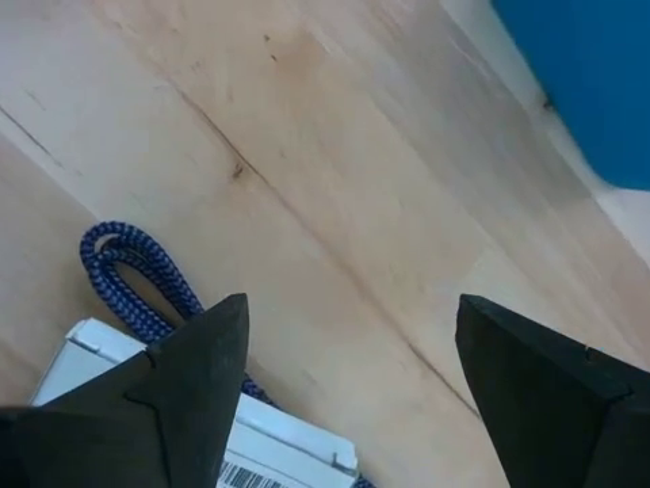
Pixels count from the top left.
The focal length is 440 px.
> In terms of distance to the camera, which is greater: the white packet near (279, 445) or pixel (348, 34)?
pixel (348, 34)
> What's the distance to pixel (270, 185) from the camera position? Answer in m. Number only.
0.143
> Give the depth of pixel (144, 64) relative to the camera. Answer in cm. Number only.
13.2
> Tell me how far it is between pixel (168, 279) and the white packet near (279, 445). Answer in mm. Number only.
56
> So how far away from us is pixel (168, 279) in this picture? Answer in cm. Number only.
13.0
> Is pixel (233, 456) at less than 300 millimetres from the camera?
Yes
